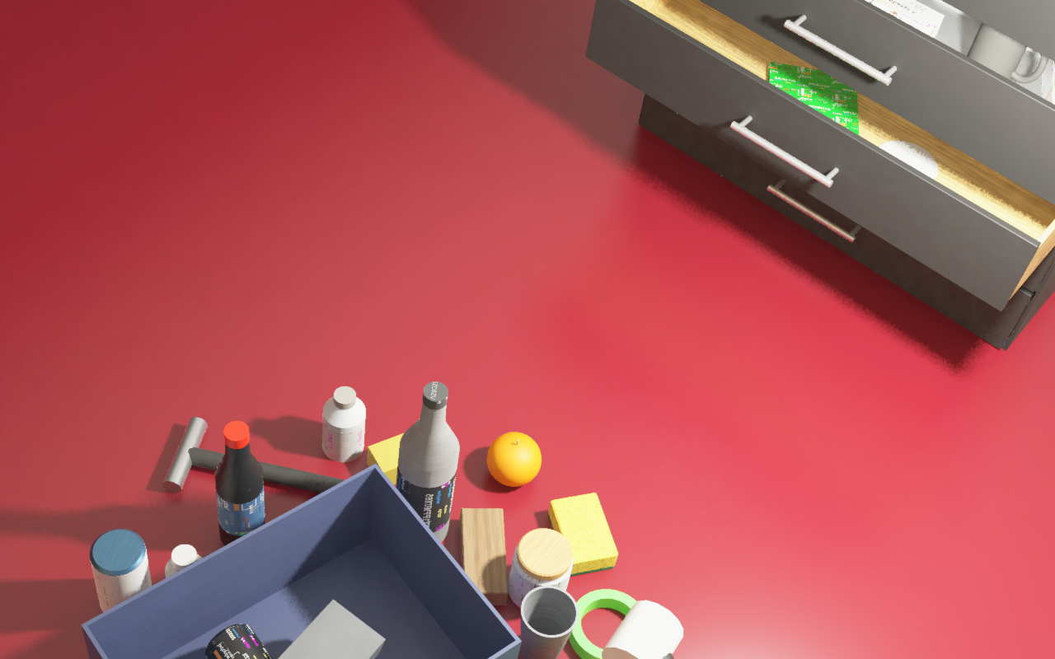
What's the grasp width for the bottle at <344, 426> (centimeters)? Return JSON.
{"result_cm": 6}
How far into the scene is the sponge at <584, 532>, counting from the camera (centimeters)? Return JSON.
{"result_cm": 194}
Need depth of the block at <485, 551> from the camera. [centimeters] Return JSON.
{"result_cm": 191}
